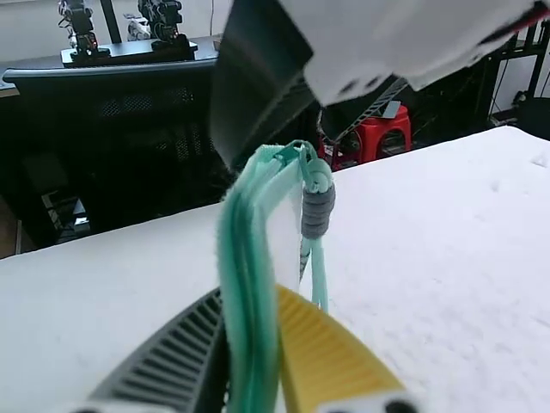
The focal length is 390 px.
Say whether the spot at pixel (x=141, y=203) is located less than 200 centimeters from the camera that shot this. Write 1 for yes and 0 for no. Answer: 1
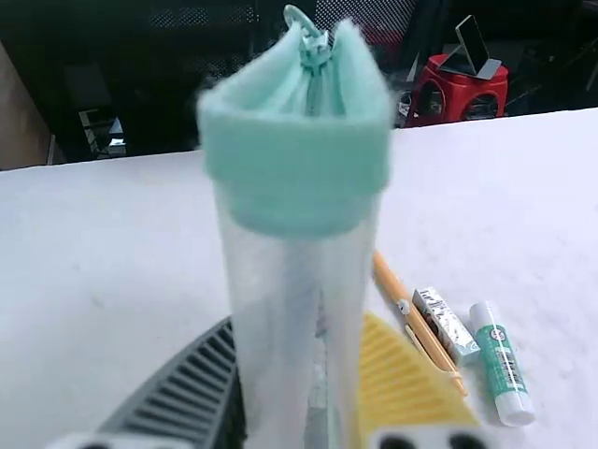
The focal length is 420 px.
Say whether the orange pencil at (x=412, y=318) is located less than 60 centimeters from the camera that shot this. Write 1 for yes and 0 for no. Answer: 1
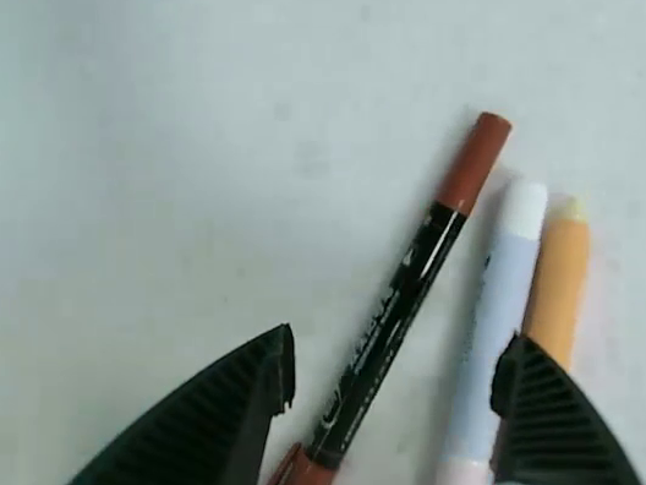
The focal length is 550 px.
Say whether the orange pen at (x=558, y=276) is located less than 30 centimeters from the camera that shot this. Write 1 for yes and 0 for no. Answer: 1
